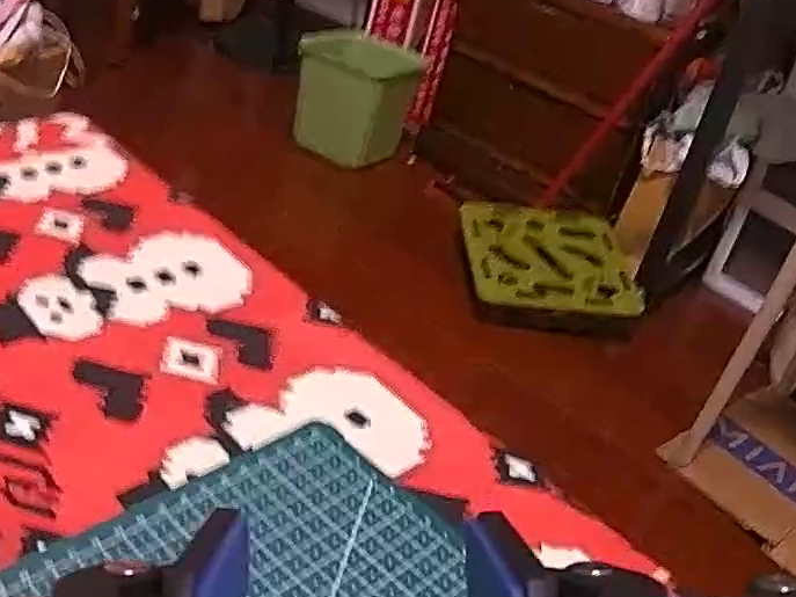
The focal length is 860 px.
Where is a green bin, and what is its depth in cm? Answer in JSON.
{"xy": [360, 82], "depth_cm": 166.4}
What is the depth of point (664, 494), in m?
1.162
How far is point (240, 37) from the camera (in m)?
2.279
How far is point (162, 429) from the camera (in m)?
0.352
